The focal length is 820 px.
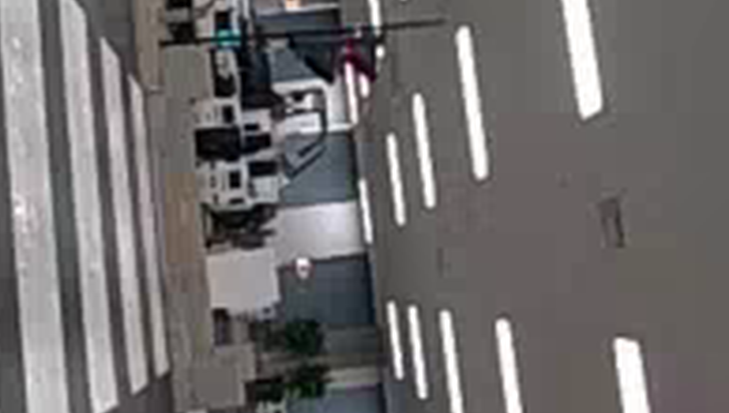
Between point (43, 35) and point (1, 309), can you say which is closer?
point (1, 309)

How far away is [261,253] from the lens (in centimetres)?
884.3

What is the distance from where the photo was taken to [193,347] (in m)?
6.914

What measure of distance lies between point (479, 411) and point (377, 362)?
644.9 centimetres

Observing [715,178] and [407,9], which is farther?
[407,9]

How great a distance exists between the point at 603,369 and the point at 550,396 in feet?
3.349

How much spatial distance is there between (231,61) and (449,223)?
3.021 meters

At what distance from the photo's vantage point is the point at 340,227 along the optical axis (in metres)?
14.056

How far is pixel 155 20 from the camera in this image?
258.37 inches

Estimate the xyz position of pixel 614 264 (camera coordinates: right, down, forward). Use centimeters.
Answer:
(126.4, 29.8, 432.8)

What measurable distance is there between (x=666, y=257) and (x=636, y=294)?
0.393 metres

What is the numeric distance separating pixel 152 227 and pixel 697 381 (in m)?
3.948

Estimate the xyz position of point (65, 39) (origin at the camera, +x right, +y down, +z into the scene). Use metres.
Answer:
(-1.530, -0.856, 4.030)

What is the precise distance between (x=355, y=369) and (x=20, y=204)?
36.839 feet

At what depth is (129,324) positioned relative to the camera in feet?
16.216

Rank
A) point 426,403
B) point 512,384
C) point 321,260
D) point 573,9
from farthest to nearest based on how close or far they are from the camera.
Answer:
point 321,260 → point 426,403 → point 512,384 → point 573,9

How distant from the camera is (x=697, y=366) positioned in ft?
11.744

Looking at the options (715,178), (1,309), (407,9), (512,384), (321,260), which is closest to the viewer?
(1,309)

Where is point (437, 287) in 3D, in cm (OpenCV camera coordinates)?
(76.2, 87.0, 894.3)

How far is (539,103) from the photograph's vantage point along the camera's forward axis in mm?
5196

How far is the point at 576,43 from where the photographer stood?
442.8cm

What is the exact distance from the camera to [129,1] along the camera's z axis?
6.119 metres

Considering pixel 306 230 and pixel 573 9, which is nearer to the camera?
pixel 573 9
